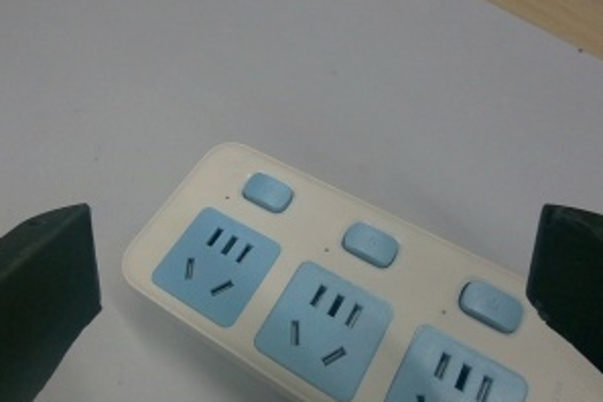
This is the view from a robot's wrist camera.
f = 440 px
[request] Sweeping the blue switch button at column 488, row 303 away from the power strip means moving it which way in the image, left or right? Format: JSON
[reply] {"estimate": "right"}
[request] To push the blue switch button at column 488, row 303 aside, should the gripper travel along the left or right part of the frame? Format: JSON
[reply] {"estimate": "right"}
